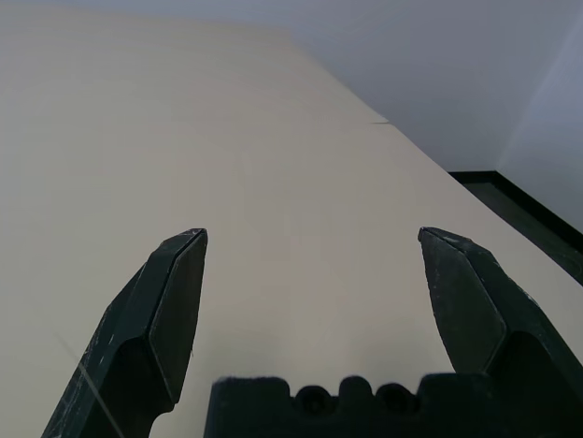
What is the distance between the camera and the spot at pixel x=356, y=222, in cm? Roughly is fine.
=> 30 centimetres
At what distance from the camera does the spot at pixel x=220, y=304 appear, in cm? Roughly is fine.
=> 21 centimetres
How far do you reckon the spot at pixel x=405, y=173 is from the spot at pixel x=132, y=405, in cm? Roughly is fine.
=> 36 centimetres
